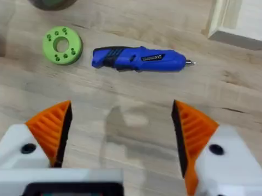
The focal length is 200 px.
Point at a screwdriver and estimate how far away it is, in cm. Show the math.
Pixel: (140, 59)
Endpoints: (92, 58), (187, 59)
Size in the image = √((187 − 92)² + (59 − 58)²) = 95 px
Physical size ≈ 20.3 cm
Depth = focal length × physical size / size in the image = 200 × 20.3 / 95 = 42.7 cm
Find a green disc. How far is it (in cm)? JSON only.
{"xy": [63, 46], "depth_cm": 47.2}
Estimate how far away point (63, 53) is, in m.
0.452
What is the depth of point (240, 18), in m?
0.414
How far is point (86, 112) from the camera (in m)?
0.462
